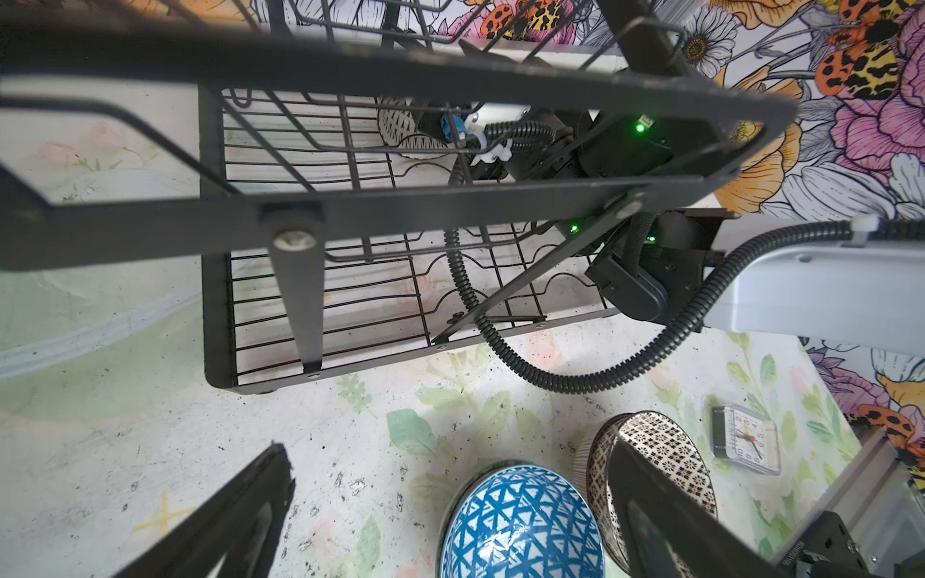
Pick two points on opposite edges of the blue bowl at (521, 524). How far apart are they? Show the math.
Real span ≈ 10.6 cm
Edge pixels: (449, 521), (595, 521)
Span in pixels = 595 - 449 = 146 px
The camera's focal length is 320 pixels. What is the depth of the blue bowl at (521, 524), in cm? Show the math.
Depth = focal length * real span / span in pixels = 320 * 10.6 / 146 = 23.2 cm
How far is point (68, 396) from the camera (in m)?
0.23
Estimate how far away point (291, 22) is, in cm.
40.8
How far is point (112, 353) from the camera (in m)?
0.24
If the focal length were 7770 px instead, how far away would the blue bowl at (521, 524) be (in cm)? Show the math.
Depth = focal length * real span / span in pixels = 7770 * 10.6 / 146 = 564.1 cm
